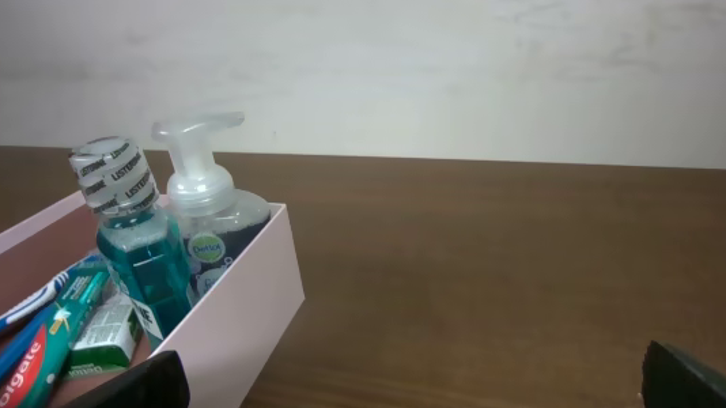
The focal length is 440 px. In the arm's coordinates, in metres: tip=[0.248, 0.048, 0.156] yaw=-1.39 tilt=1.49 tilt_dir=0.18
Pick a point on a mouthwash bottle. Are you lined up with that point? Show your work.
Mouthwash bottle: pixel (139, 244)
Where the gripper would land if it went straight down: below the image
Error right in the image ~ -0.128 m
Error up in the image ~ 0.115 m
Image right, in the arm's axes = (cos(yaw), sin(yaw)) = (cos(-1.39), sin(-1.39)) = (0.180, -0.984)
Image up, in the arm's axes = (-sin(yaw), cos(yaw)) = (0.984, 0.180)
Move = error right * image right + error up * image up = -0.128 * (0.180, -0.984) + 0.115 * (0.984, 0.180) = (0.090, 0.147) m
New position = tip + move = (0.248, 0.048) + (0.090, 0.147) = (0.338, 0.195) m
Length of the move = sqrt(0.090**2 + 0.147**2) = 0.172 m
Lined up (within 0.02 m)? 0.172 >= 0.02, so no
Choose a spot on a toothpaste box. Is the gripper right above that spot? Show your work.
Toothpaste box: pixel (104, 348)
Where the gripper would land if it went straight down: below the image
Error right in the image ~ -0.207 m
Error up in the image ~ 0.150 m
Image right, in the arm's axes = (cos(yaw), sin(yaw)) = (cos(-1.39), sin(-1.39)) = (0.180, -0.984)
Image up, in the arm's axes = (-sin(yaw), cos(yaw)) = (0.984, 0.180)
Move = error right * image right + error up * image up = -0.207 * (0.180, -0.984) + 0.150 * (0.984, 0.180) = (0.110, 0.231) m
New position = tip + move = (0.248, 0.048) + (0.110, 0.231) = (0.358, 0.279) m
Length of the move = sqrt(0.110**2 + 0.231**2) = 0.256 m
Lined up (within 0.02 m)? 0.256 >= 0.02, so no
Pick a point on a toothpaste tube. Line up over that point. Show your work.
Toothpaste tube: pixel (27, 389)
Where the gripper would land if it went straight down: below the image
Error right in the image ~ -0.236 m
Error up in the image ~ 0.116 m
Image right, in the arm's axes = (cos(yaw), sin(yaw)) = (cos(-1.39), sin(-1.39)) = (0.180, -0.984)
Image up, in the arm's axes = (-sin(yaw), cos(yaw)) = (0.984, 0.180)
Move = error right * image right + error up * image up = -0.236 * (0.180, -0.984) + 0.116 * (0.984, 0.180) = (0.072, 0.253) m
New position = tip + move = (0.248, 0.048) + (0.072, 0.253) = (0.320, 0.301) m
Length of the move = sqrt(0.072**2 + 0.253**2) = 0.263 m
Lined up before moving (within 0.02 m)? 0.263 >= 0.02, so no
